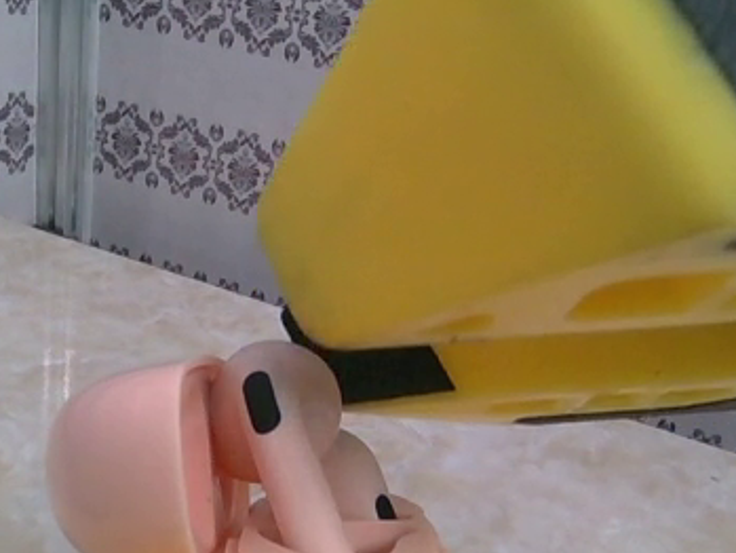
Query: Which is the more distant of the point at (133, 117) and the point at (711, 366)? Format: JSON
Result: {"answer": "point at (133, 117)"}
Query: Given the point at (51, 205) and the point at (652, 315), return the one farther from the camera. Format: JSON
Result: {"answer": "point at (51, 205)"}
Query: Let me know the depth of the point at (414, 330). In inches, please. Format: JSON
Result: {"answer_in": 2.6}
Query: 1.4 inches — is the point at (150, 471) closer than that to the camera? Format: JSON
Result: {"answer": false}
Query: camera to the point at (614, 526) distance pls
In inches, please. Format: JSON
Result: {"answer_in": 17.3}
